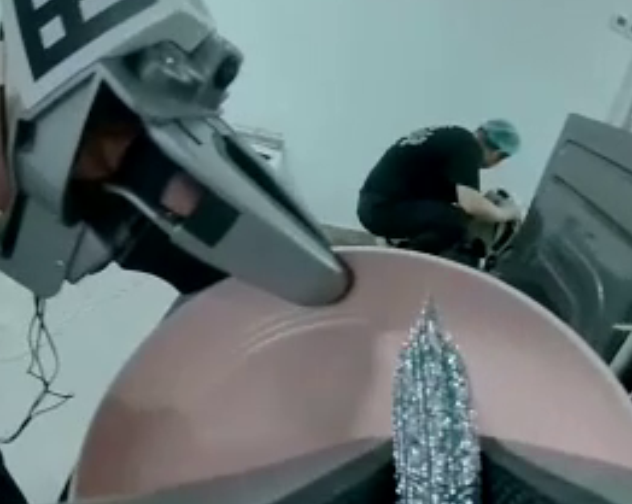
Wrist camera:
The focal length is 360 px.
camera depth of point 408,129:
1975 millimeters
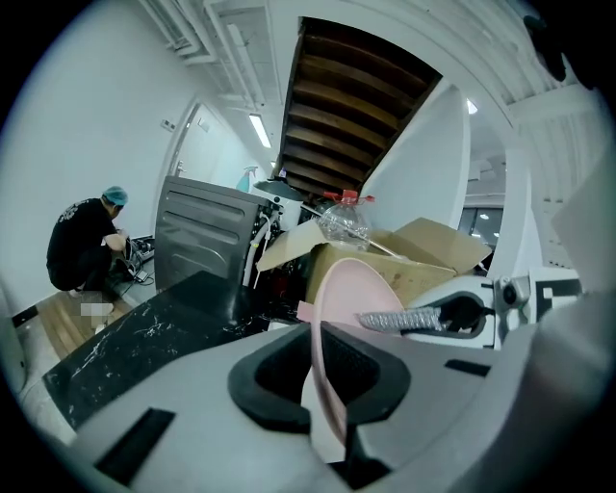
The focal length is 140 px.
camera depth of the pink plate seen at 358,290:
178 millimeters
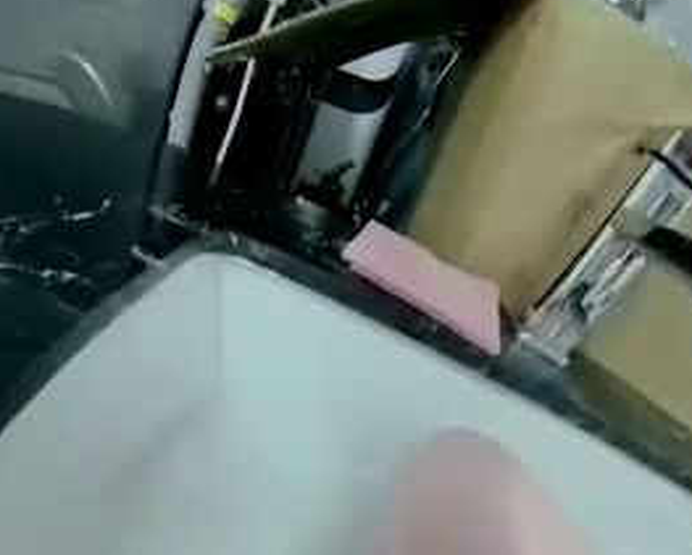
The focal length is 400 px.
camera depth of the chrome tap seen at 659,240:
182 millimeters
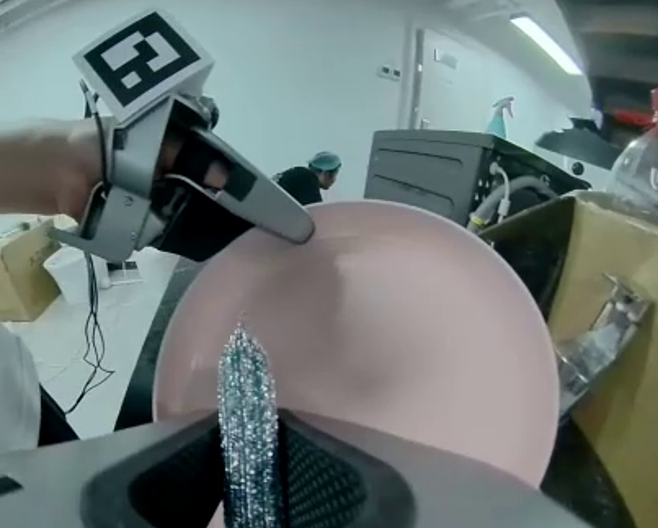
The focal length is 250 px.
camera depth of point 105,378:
849 millimeters
